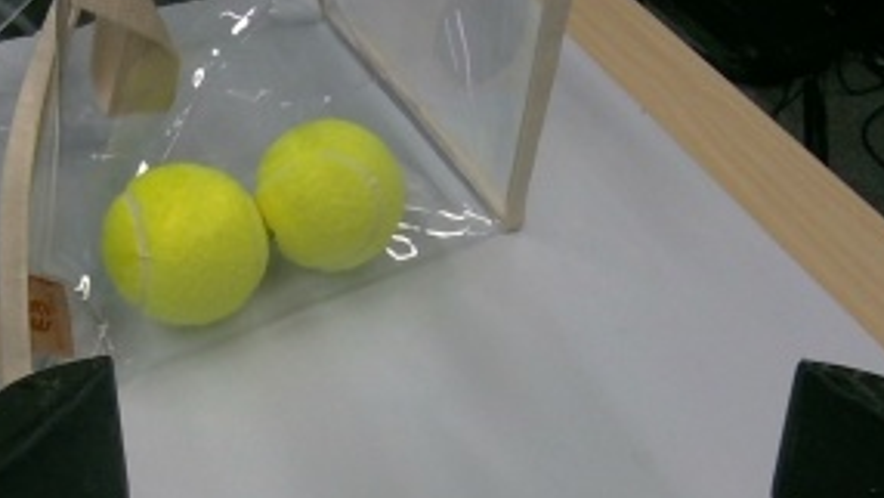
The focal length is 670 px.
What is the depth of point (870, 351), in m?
0.316
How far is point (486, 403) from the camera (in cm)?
29.0
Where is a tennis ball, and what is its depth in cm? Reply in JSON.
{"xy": [187, 239], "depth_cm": 25.2}
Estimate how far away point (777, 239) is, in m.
0.374
